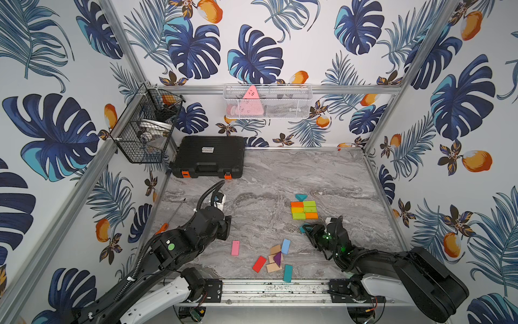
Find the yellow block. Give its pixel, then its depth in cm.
(294, 209), 97.2 cm
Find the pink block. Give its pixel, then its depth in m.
(235, 249), 0.857 m
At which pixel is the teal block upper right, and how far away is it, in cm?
(300, 197), 99.7 cm
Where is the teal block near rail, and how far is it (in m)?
(288, 274), 0.801 m
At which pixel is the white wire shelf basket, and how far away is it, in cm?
(244, 101), 93.2 cm
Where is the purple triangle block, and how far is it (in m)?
(277, 258), 0.808 m
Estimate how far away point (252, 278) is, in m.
0.797
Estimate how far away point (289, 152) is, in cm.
122.6
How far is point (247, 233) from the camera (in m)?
0.915
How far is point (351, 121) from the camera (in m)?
1.134
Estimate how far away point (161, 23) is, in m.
0.763
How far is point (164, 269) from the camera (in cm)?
44.5
